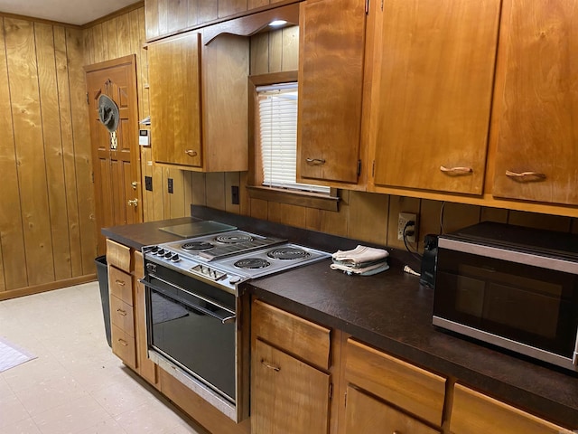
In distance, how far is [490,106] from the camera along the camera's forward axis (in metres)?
1.27

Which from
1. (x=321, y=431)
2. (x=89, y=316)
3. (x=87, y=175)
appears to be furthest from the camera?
(x=87, y=175)

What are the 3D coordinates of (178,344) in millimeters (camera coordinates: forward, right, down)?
(2104, -547, 632)

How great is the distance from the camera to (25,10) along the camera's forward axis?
347 cm

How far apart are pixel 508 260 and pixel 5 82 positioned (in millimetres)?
4124

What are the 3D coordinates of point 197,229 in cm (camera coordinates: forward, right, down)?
(262, -56, 8)

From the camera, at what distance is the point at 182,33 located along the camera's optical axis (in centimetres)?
235

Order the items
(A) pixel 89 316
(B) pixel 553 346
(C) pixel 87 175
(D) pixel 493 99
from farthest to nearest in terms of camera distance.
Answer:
1. (C) pixel 87 175
2. (A) pixel 89 316
3. (D) pixel 493 99
4. (B) pixel 553 346

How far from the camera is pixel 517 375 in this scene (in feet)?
3.46

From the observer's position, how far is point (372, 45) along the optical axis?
155 cm

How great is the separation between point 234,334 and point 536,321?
1110 millimetres

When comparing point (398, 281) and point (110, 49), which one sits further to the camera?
point (110, 49)

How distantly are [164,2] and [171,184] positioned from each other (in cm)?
127

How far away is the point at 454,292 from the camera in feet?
4.14

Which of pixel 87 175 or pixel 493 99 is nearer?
pixel 493 99

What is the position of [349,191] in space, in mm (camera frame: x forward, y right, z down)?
(2041, 288, -123)

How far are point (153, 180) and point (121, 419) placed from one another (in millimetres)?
1771

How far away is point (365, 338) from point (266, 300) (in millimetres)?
453

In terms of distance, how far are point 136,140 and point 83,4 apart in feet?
3.57

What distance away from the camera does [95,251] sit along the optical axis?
14.3ft

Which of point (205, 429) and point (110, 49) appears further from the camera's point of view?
point (110, 49)

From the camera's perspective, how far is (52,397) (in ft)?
8.12

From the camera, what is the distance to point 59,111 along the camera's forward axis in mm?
3975
